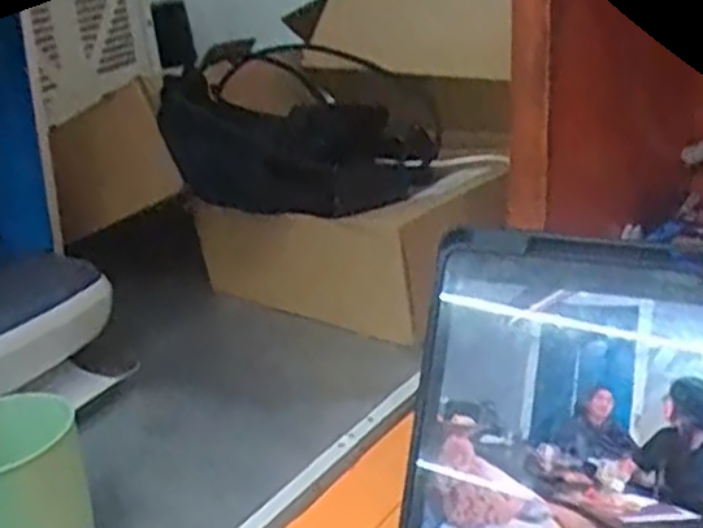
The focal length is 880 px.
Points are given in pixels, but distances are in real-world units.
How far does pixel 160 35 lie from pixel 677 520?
2.804ft

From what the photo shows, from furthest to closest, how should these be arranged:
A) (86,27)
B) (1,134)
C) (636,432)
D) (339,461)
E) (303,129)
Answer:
(86,27) → (303,129) → (1,134) → (339,461) → (636,432)

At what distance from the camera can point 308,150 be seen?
0.705 m

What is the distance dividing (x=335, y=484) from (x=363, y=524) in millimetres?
43

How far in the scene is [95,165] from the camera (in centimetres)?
78.6

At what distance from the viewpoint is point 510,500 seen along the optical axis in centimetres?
43.3

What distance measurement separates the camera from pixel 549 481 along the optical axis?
0.431 meters

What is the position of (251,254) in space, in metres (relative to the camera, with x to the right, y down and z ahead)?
(-0.086, -0.008, 0.763)

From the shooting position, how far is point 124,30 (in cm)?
100.2

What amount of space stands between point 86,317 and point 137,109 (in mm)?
245

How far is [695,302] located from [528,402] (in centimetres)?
9.3

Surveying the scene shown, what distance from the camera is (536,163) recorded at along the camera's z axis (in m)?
0.612

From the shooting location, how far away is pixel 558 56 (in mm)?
599

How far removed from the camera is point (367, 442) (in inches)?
22.25

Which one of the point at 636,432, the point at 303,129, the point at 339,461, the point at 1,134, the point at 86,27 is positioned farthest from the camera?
the point at 86,27

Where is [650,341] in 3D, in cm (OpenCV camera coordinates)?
(14.3, 3.7, 42.5)

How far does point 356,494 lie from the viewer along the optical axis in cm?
51.6

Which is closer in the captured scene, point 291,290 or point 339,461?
point 339,461

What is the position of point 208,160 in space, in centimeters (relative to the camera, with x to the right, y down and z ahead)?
(-11.9, -8.6, 73.5)

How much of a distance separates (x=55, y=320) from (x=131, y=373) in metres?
0.079

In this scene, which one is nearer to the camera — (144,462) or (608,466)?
(608,466)

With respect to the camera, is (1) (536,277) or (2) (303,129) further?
(2) (303,129)

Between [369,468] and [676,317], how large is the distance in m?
0.208
